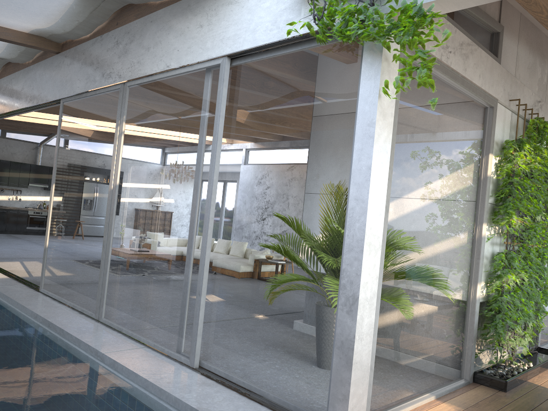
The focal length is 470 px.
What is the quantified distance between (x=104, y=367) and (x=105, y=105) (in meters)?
3.13

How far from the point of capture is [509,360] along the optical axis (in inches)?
188

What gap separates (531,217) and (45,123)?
12358 millimetres

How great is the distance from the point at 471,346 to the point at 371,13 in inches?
122

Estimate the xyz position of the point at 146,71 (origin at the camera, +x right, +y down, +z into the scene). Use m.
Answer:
(-1.36, -1.43, 5.08)

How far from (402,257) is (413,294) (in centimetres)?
36

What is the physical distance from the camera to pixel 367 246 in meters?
3.02

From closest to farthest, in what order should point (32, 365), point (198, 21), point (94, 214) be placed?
point (32, 365) < point (198, 21) < point (94, 214)

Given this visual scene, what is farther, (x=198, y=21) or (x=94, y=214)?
(x=94, y=214)

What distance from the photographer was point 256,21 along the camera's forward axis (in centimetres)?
390

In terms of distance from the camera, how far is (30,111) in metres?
7.97

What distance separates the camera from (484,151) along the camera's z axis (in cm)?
442

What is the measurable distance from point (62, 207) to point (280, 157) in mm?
3951

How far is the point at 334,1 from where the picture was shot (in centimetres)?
318

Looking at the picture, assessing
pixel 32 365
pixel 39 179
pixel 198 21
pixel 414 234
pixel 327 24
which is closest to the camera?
pixel 327 24

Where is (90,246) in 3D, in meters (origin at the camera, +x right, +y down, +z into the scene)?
(-2.20, 0.49, 5.69)

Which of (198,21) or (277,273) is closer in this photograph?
(277,273)

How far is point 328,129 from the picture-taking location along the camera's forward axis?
3396 mm

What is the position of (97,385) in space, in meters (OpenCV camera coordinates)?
(-1.37, 1.39, 3.67)

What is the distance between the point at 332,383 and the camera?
3.06 meters

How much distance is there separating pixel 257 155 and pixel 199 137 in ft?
2.40

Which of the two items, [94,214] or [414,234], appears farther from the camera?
[94,214]

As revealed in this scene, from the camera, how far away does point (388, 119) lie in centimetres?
311
